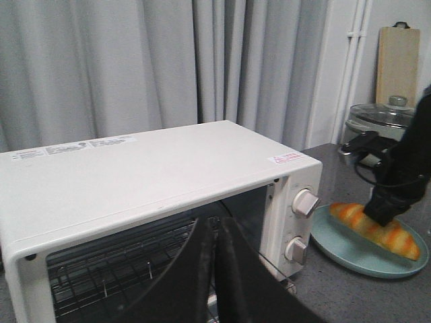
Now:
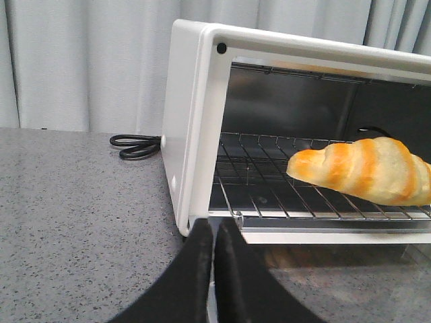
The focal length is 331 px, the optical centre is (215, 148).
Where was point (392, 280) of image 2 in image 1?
out of view
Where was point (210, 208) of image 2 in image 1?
out of view
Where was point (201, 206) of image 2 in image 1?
out of view
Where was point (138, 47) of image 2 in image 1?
out of view
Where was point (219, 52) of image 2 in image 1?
[29, 260]
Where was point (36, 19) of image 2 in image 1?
out of view
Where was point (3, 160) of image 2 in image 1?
out of view
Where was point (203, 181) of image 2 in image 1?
out of view
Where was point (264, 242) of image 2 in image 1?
out of view
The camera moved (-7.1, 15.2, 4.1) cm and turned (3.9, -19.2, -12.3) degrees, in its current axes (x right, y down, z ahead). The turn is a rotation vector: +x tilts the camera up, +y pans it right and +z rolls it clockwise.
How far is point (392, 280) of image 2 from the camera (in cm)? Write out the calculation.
In image 1: out of view, so can't triangulate
Estimated depth: about 31.6 cm
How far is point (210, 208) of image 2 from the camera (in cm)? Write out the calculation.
In image 1: out of view, so can't triangulate
Estimated depth: about 30.2 cm
